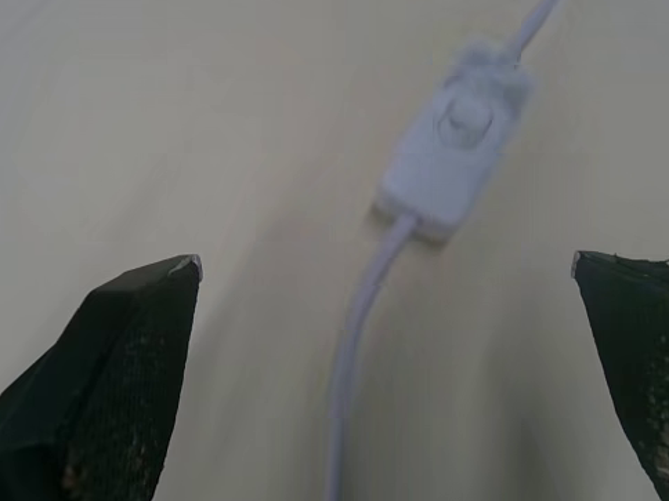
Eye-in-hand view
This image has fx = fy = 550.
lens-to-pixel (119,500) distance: 0.070 m.
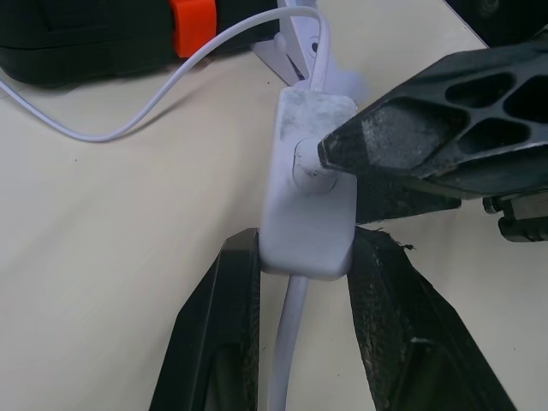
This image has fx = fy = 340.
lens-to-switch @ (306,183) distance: 0.090 m.
